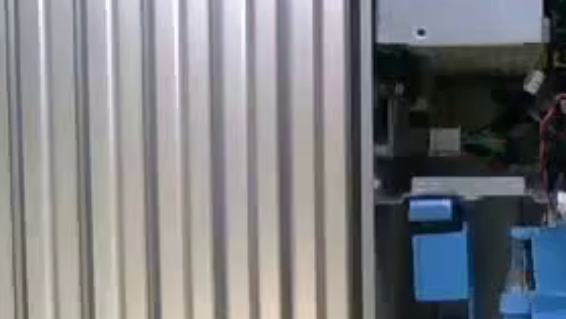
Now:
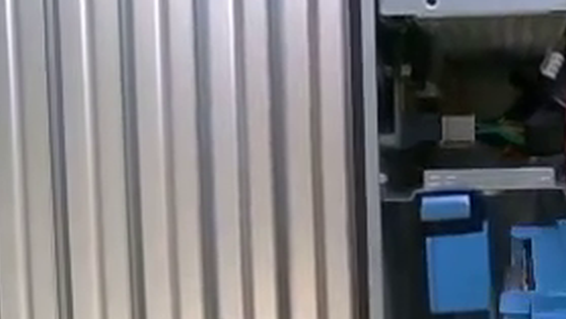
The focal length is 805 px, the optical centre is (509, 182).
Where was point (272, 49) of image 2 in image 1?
[281, 62]
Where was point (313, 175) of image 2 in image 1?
[315, 177]
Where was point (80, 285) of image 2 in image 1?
[101, 273]
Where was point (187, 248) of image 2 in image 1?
[200, 242]
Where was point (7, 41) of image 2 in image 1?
[39, 50]
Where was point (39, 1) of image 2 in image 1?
[70, 14]
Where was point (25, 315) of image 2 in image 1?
[51, 300]
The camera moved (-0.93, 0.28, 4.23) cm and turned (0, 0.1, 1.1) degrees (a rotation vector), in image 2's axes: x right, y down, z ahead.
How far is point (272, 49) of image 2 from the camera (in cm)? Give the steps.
Match in image 1: (281, 62)
Lens distortion: small
Without the rotation = (281, 62) rotated by (0, -0.1, -1.1) degrees = (277, 66)
Disparity in y = 66 - 49 = 17 px
Pixels from centre = 66 - 182 = -116 px
Depth = (focal length * move down - pixels from centre * move ahead) / disparity = (805 * 0.28 - (-116) * 4.23) / 17 = (225.4 - (-490.68)) / 17 = 716.08 / 17 = 42.1 cm
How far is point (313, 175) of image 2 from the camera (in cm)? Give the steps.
Match in image 1: (315, 177)
Lens distortion: small
Without the rotation = (315, 177) rotated by (0, -0.1, -1.1) degrees = (313, 181)
Disparity in y = 181 - 175 = 6 px, too small to triangulate
Depth: about 42.9 cm
